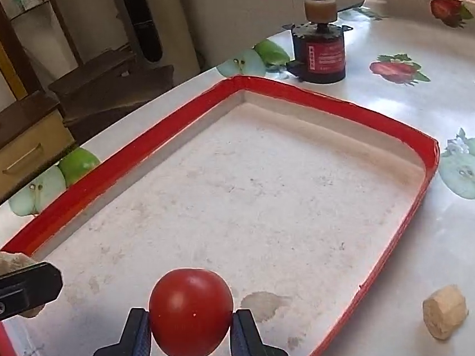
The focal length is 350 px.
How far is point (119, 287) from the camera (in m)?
0.221
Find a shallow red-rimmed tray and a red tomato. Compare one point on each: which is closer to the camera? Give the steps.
Shallow red-rimmed tray: at (283, 189), depth: about 23.9 cm
Red tomato: at (189, 305), depth: about 11.2 cm
Depths: 11.2 < 23.9
Closer: red tomato
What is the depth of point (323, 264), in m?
0.194
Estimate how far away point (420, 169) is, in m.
0.215
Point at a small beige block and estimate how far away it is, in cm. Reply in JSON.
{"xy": [446, 310], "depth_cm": 13.4}
